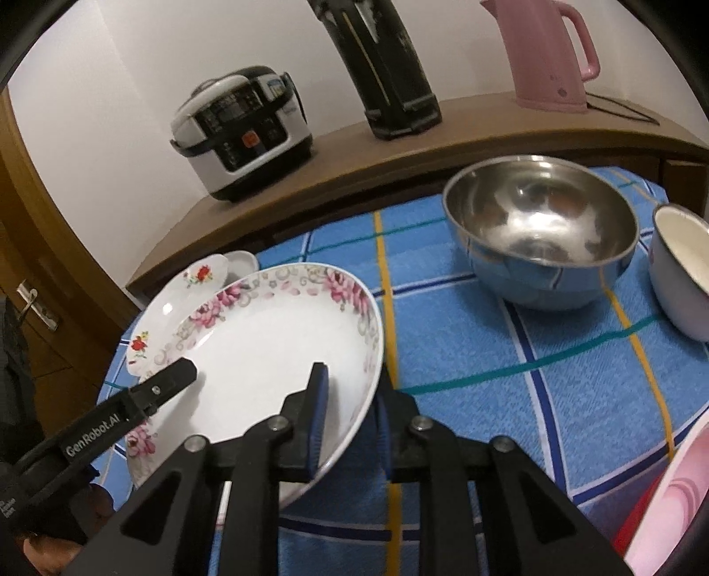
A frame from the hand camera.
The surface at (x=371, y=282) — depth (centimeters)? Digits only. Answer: 20.8
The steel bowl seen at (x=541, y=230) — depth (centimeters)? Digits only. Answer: 15.3
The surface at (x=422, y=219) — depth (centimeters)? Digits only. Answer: 23.9
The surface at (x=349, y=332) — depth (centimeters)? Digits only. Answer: 14.8
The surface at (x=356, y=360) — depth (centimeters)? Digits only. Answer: 13.5
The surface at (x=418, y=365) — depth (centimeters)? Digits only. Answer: 14.9
